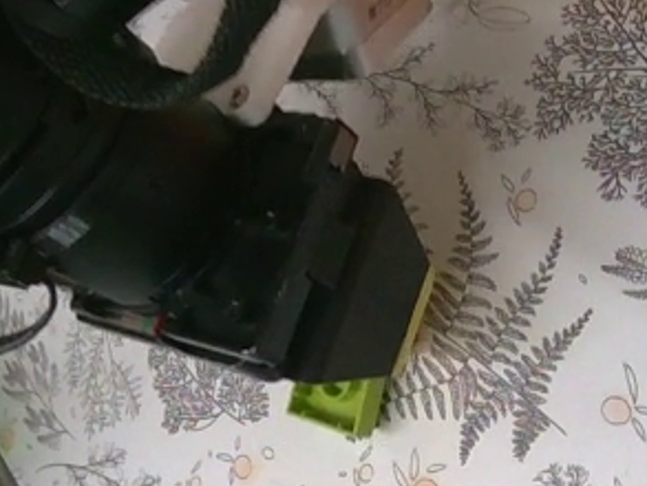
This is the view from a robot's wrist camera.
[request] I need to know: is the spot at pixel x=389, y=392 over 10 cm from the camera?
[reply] Yes.
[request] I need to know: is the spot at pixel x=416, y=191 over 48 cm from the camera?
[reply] No.
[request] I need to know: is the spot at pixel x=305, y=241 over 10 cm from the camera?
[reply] Yes.
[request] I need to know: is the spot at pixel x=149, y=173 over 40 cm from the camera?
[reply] No.
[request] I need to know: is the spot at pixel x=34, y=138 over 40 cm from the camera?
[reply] No.
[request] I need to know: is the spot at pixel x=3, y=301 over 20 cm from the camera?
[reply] Yes.
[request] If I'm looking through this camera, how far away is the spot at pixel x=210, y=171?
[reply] The spot at pixel x=210, y=171 lies at roughly 20.6 cm from the camera.
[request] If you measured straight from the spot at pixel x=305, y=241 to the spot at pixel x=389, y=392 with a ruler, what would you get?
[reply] The distance separating the spot at pixel x=305, y=241 and the spot at pixel x=389, y=392 is roughly 10.7 cm.
